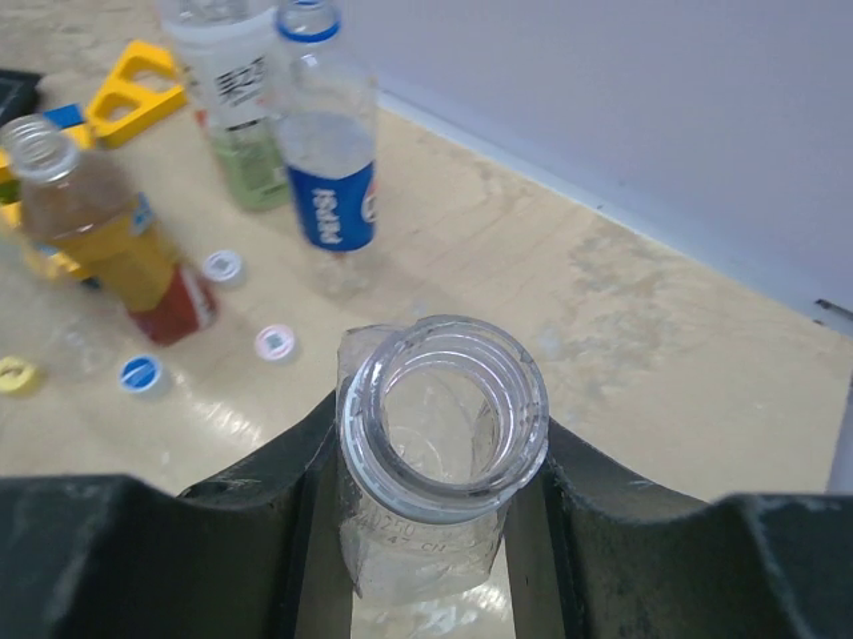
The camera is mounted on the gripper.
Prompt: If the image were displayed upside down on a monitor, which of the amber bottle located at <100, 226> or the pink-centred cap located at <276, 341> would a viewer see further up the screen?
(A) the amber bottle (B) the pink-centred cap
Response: B

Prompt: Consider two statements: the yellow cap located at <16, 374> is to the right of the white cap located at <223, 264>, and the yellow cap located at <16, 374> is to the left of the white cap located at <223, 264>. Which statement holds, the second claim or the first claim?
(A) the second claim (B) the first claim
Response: A

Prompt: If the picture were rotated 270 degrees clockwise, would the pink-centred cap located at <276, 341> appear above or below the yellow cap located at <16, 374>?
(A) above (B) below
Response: A

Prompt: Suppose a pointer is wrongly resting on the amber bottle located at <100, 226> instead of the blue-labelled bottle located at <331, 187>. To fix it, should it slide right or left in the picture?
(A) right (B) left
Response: A

